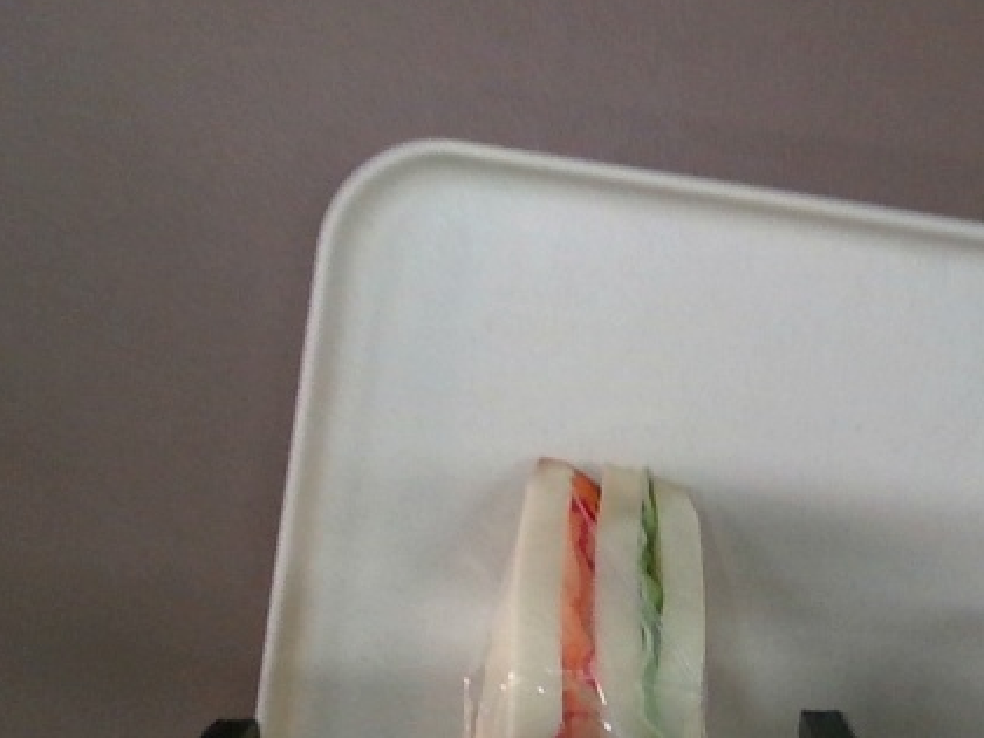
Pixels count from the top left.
Input: Which way must you shift to be aligned with the tray at (891,408): left or right?
a. right b. left
Output: a
Input: The sandwich at (591,736): does the gripper go up or down in its camera picture to point straight at it?
a. down b. up
Output: a
Input: What is the forward (approach-axis) distance from the jaw tips to the sandwich at (591,736)?
a. 1.7 in b. 1.0 in
Output: b
Input: Is the sandwich at (591,736) positioned to the left or right of the gripper in this frame?
a. left b. right
Output: b
Input: how far ahead along the gripper direction is the tray at (891,408)
a. 3.8 in b. 1.1 in c. 2.0 in d. 0.6 in
Output: a
